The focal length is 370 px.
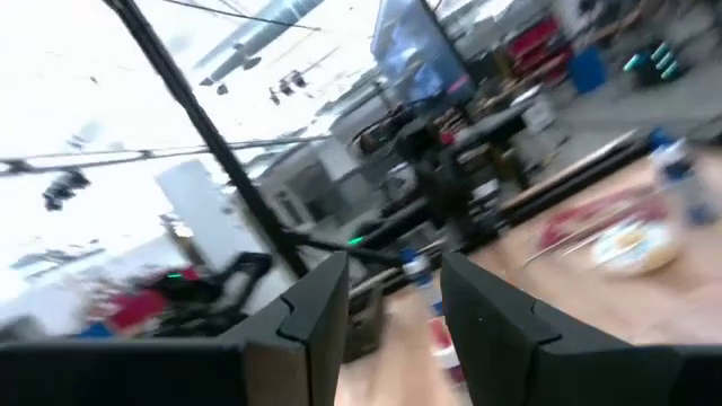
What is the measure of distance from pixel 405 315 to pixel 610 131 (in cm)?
380.2

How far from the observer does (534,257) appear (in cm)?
57.6

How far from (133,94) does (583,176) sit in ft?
13.530

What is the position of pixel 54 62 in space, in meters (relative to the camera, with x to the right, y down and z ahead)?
(-2.777, -1.290, 3.277)

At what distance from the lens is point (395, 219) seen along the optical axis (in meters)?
1.186

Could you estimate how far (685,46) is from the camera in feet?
13.413

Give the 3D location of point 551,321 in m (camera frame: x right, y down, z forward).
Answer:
(0.034, 0.021, 0.065)

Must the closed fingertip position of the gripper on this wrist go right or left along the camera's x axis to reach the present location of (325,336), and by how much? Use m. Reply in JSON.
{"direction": "left", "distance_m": 0.018}

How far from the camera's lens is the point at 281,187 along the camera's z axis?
4.309 meters

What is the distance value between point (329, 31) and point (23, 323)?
382.5 cm

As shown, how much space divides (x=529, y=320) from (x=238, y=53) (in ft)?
15.015

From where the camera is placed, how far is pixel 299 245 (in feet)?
2.717

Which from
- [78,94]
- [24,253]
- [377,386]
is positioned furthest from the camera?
[78,94]

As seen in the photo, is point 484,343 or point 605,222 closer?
point 484,343

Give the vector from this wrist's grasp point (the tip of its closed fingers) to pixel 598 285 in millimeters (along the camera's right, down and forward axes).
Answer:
(269, 77, 320)

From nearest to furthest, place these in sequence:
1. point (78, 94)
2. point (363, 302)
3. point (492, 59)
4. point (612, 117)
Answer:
point (363, 302) → point (78, 94) → point (612, 117) → point (492, 59)

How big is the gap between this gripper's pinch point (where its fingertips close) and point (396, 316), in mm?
597

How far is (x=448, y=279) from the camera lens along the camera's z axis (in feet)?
0.320

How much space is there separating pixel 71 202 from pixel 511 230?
12.943ft

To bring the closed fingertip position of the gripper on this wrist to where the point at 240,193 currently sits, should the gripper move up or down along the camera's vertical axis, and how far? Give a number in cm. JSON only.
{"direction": "up", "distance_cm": 4.3}

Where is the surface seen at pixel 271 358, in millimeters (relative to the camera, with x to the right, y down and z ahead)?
(-11, 18, 43)

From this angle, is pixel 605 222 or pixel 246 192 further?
pixel 246 192

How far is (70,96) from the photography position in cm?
336.9

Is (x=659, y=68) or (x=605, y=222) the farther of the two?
(x=659, y=68)

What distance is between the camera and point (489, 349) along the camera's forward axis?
75mm

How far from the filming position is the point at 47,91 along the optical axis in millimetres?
3280

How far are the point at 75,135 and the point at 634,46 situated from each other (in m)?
6.175
